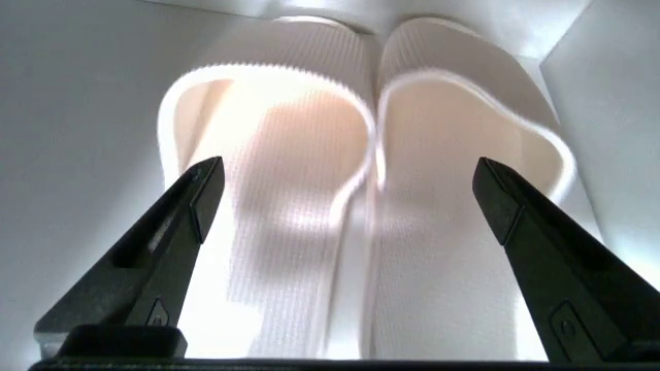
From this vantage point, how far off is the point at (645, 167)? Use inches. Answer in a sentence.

Relative to the camera, the point at (645, 167) sits at a depth of 7.1 in.

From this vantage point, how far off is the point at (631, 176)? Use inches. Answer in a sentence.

Relative to the camera, the point at (631, 176) sits at a depth of 7.4 in.

